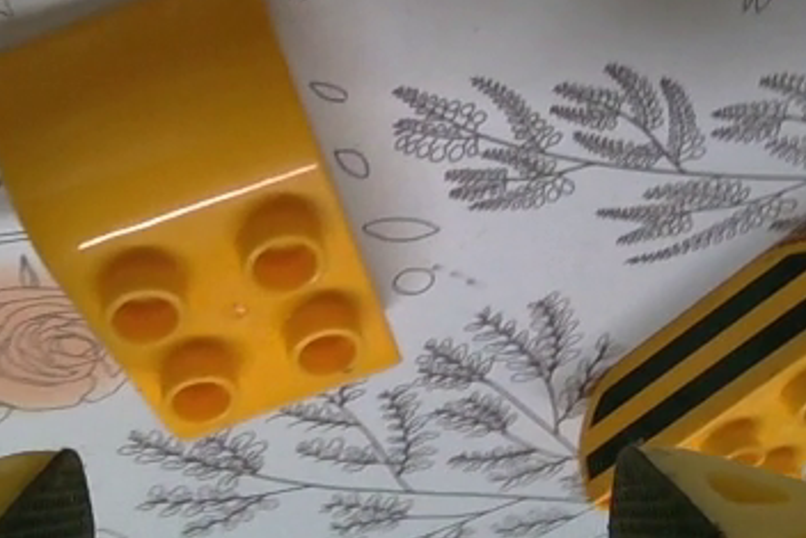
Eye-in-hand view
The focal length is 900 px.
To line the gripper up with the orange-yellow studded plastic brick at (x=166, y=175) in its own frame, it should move 1.9 centimeters to the left and 3.1 centimeters up.
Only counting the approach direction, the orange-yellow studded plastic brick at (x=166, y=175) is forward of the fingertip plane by 1.3 centimeters.
